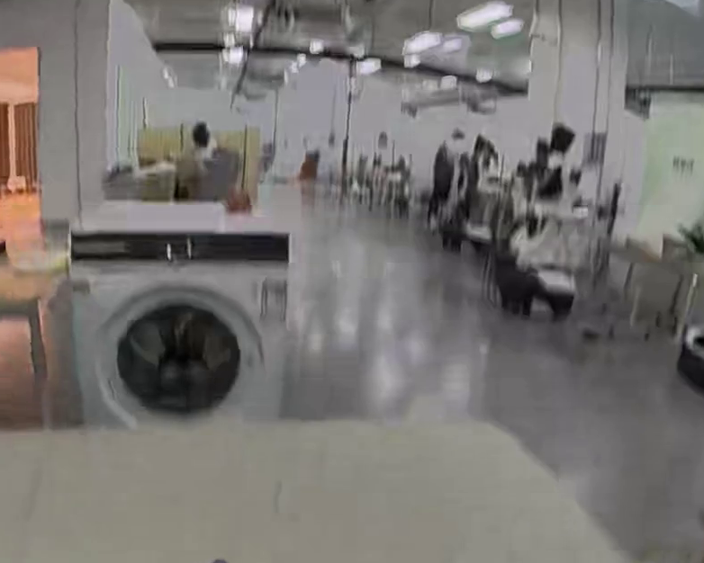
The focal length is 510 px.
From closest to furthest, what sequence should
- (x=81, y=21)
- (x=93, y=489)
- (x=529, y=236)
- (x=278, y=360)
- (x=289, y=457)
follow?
(x=93, y=489) < (x=289, y=457) < (x=278, y=360) < (x=529, y=236) < (x=81, y=21)

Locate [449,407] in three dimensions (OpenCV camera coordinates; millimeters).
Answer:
(485, 592, 2414)

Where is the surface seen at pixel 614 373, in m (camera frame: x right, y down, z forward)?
(1.798, 0.538, 3.197)

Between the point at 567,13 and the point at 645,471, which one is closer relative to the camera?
the point at 645,471

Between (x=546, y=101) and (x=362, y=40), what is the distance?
2.822 m

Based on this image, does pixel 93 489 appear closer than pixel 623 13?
Yes

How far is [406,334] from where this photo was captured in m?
3.365

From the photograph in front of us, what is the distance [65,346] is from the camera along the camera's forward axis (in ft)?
4.163

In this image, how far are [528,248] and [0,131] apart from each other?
240.09 inches

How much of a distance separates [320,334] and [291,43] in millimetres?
5521

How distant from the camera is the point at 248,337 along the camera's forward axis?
4.482ft

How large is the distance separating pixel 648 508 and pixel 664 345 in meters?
2.782

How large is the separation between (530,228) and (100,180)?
4665 mm

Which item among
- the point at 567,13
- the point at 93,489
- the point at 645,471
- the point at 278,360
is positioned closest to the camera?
the point at 93,489

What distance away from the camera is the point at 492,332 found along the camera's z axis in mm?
3644

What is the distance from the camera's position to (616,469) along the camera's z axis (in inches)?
79.93

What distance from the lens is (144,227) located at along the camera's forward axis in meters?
1.224

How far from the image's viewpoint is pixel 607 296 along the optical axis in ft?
17.064

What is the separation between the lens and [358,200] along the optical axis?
768.6 centimetres

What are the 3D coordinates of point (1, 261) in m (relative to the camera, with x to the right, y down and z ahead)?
(-0.974, -0.095, 1.216)

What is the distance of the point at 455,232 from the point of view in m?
6.602

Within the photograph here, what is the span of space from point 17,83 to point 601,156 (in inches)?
285.34

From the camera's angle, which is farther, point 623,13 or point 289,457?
point 623,13
